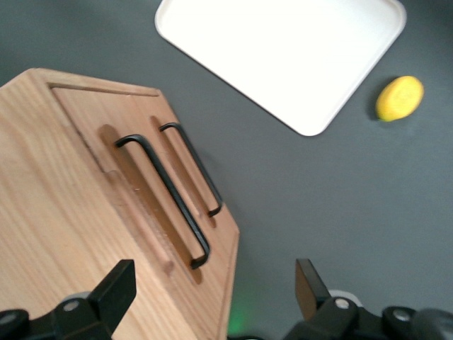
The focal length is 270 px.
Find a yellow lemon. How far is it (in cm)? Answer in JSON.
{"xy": [400, 98], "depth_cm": 46.7}
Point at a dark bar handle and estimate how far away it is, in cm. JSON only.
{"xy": [197, 262], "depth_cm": 31.4}
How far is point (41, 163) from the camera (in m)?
0.233
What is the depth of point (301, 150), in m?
0.544
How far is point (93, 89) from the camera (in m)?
0.302
